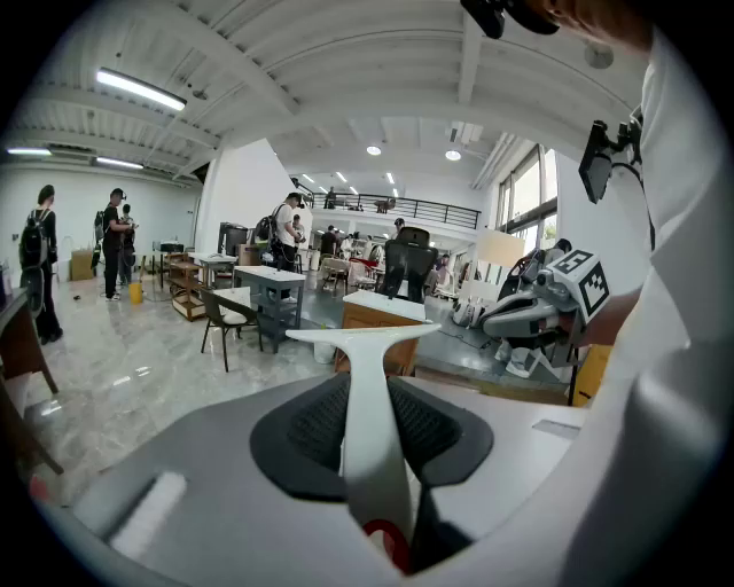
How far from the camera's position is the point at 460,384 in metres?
1.43

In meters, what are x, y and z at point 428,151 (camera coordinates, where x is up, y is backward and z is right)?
(5.166, -5.162, 2.278)

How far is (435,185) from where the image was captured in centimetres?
608.5

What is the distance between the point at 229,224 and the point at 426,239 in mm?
3387

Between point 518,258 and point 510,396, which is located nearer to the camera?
point 510,396

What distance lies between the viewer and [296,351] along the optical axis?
176.7 centimetres

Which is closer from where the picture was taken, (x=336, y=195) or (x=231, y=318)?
(x=231, y=318)

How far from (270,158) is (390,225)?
4924 mm

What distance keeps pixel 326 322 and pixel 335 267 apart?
1.36 meters

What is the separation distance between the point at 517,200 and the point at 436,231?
3214mm

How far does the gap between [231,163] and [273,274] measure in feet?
8.59

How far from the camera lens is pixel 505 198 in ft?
15.39

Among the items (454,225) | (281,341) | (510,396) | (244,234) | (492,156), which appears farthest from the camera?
(454,225)

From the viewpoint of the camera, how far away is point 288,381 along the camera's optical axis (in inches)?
51.98

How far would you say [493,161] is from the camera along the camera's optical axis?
3.88m

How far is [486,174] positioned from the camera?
466.0 cm

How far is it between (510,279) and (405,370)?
1422 millimetres

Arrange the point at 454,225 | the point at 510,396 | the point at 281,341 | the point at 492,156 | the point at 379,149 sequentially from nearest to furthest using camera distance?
the point at 510,396, the point at 281,341, the point at 492,156, the point at 379,149, the point at 454,225

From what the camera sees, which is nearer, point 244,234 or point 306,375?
point 306,375

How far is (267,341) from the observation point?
1.80 metres

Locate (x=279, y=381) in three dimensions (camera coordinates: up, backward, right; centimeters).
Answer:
(-76.5, -128.9, -74.2)

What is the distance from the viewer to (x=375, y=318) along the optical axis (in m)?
1.26

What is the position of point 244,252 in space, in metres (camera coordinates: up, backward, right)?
(0.750, -2.894, -2.338)
